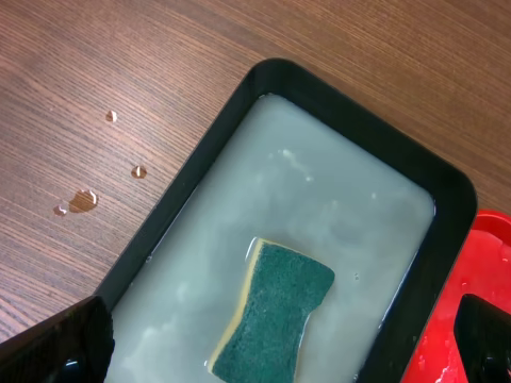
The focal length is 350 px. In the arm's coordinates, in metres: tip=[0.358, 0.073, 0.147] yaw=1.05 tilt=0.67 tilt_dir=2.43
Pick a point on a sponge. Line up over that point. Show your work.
Sponge: at (289, 281)
Where the gripper would land: (251, 284)
Offset right in the image ~ 0.024 m
Offset up in the image ~ 0.002 m
Image right, in the arm's axes = (cos(yaw), sin(yaw)) = (cos(1.05), sin(1.05)) = (0.498, 0.867)
Image up, in the arm's axes = (-sin(yaw), cos(yaw)) = (-0.867, 0.498)
Move = offset right * image right + offset up * image up = 0.024 * (0.498, 0.867) + 0.002 * (-0.867, 0.498) = (0.010, 0.022) m
Goal = tip + move = (0.358, 0.073) + (0.010, 0.022) = (0.368, 0.095) m
Distance to move = sqrt(0.010**2 + 0.022**2) = 0.024 m
Lined up already (within 0.02 m)? 0.024 >= 0.02, so no
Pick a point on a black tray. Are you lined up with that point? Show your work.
Black tray: at (277, 76)
Where the gripper would land: (251, 284)
Offset right in the image ~ 0.013 m
Offset up in the image ~ 0.148 m
Image right, in the arm's axes = (cos(yaw), sin(yaw)) = (cos(1.05), sin(1.05)) = (0.498, 0.867)
Image up, in the arm's axes = (-sin(yaw), cos(yaw)) = (-0.867, 0.498)
Move = offset right * image right + offset up * image up = 0.013 * (0.498, 0.867) + 0.148 * (-0.867, 0.498) = (-0.122, 0.085) m
Goal = tip + move = (0.358, 0.073) + (-0.122, 0.085) = (0.236, 0.158) m
Distance to move = sqrt((-0.122)**2 + 0.085**2) = 0.149 m
Lined up (within 0.02 m)? 0.149 >= 0.02, so no
